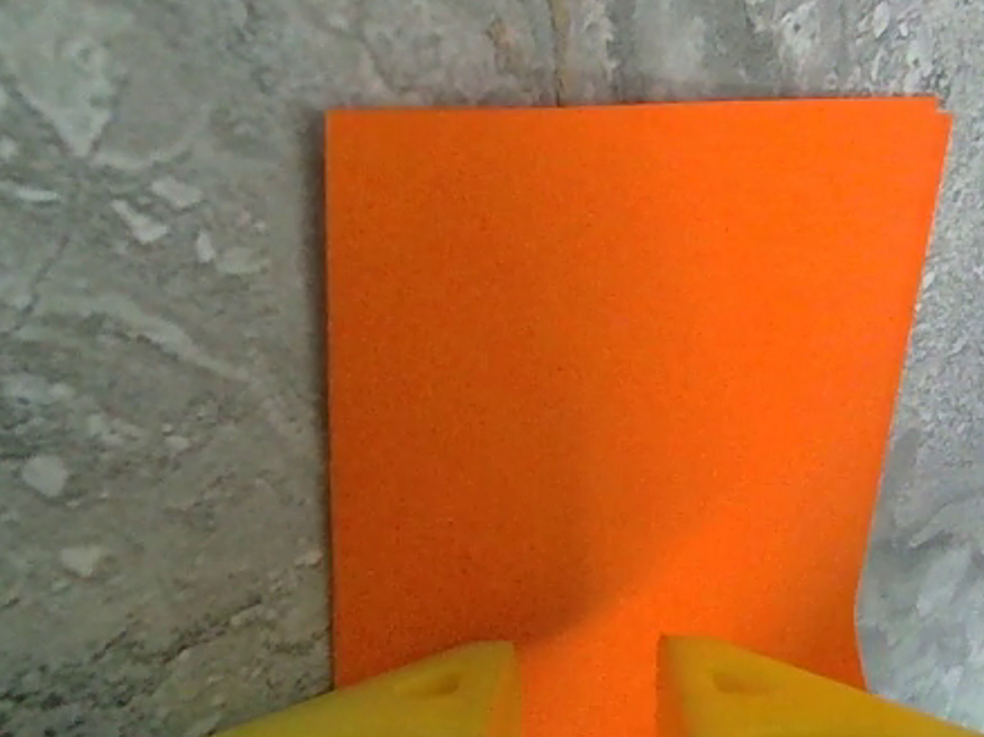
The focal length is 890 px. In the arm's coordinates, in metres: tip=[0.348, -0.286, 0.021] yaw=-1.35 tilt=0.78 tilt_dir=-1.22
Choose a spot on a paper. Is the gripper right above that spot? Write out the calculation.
Paper: at (627, 398)
Where the gripper would land: (546, 661)
Error right in the picture ~ 0.010 m
Error up in the picture ~ 0.028 m
Picture right, in the arm's axes = (cos(yaw), sin(yaw)) = (cos(-1.35), sin(-1.35)) = (0.219, -0.976)
Picture up, in the arm's axes = (-sin(yaw), cos(yaw)) = (0.976, 0.219)
Move = error right * picture right + error up * picture up = 0.010 * (0.219, -0.976) + 0.028 * (0.976, 0.219) = (0.030, -0.004) m
Goal = tip + move = (0.348, -0.286) + (0.030, -0.004) = (0.378, -0.290) m
Length of the move = sqrt(0.030**2 + (-0.004)**2) = 0.030 m
Lined up (within 0.02 m)? 0.030 >= 0.02, so no
